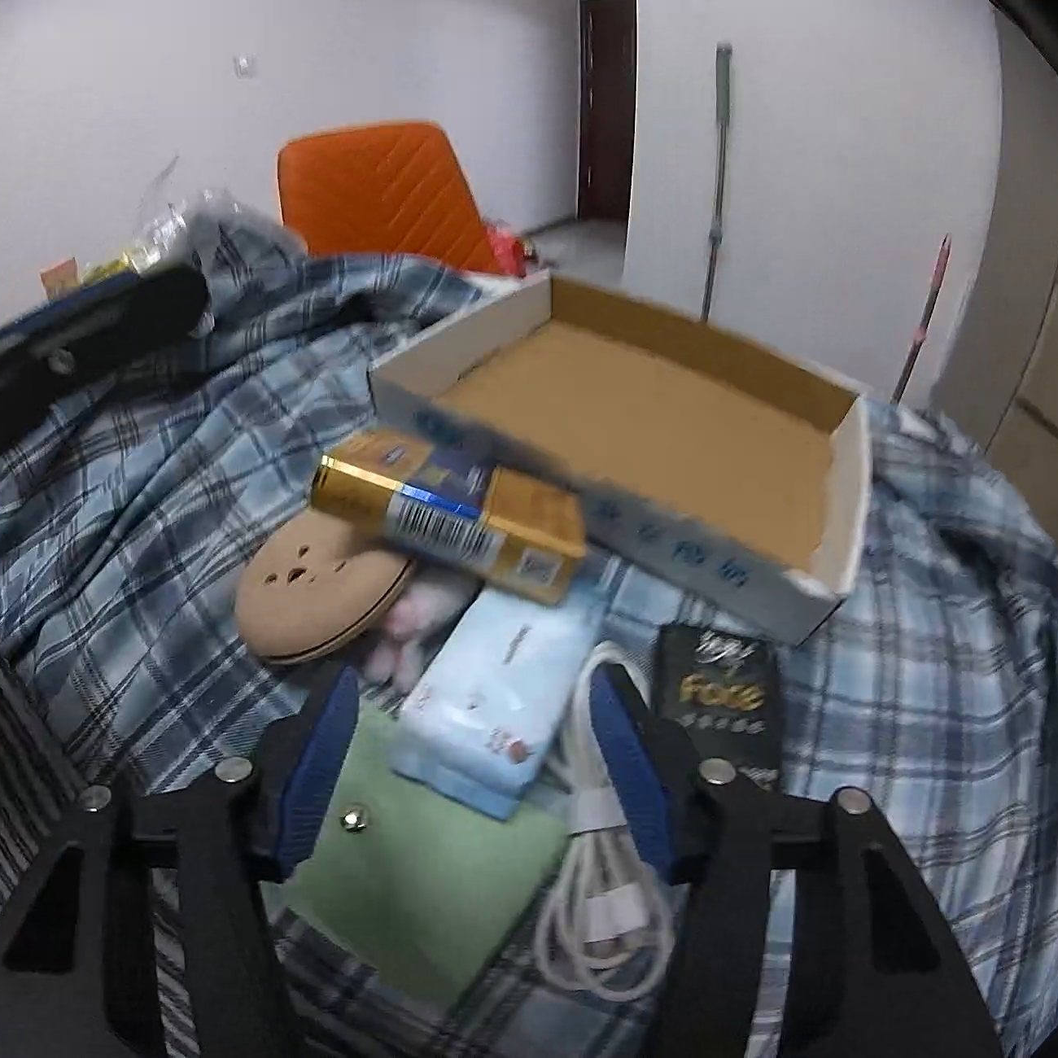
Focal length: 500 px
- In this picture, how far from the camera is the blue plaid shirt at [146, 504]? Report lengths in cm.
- 23.7 centimetres.
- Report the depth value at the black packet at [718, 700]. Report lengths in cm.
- 14.2 centimetres.
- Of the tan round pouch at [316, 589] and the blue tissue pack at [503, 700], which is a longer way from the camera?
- The tan round pouch.
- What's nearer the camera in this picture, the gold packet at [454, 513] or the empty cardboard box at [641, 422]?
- The gold packet.
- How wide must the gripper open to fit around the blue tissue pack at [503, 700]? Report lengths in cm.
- 4.1 centimetres.
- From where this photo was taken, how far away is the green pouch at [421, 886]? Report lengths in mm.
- 120 millimetres.
